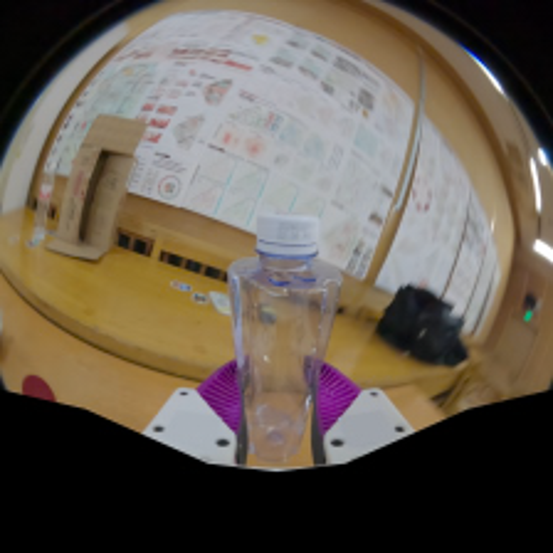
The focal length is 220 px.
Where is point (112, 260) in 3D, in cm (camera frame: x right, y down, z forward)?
(-47.6, -4.4, 48.8)

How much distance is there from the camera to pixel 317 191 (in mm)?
775

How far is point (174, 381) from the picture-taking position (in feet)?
0.986

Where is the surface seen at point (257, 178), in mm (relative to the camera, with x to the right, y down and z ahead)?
(-66, -339, 703)

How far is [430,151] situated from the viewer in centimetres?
89.8

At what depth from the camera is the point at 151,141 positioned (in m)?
0.547

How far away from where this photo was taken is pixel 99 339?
0.251 meters

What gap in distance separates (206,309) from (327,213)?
1.921 feet

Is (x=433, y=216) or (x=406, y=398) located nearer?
(x=406, y=398)

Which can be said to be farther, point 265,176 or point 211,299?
point 265,176

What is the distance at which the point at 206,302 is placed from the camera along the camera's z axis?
53.8 cm

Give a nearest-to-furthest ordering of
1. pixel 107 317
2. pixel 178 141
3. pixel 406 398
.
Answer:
pixel 107 317
pixel 406 398
pixel 178 141

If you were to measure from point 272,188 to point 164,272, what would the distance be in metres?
0.465

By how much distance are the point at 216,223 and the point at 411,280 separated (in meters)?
1.086

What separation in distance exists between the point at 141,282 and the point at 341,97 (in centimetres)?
104.2

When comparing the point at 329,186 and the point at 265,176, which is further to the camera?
the point at 329,186

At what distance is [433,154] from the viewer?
90.8 cm

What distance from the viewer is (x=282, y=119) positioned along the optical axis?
651 mm

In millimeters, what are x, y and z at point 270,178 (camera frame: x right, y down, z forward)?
(-23, -344, 715)

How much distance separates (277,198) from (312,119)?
36.9 cm

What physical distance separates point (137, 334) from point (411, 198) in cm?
124.1

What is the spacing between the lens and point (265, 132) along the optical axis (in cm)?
65.4

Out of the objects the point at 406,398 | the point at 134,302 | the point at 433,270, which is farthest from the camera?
the point at 433,270
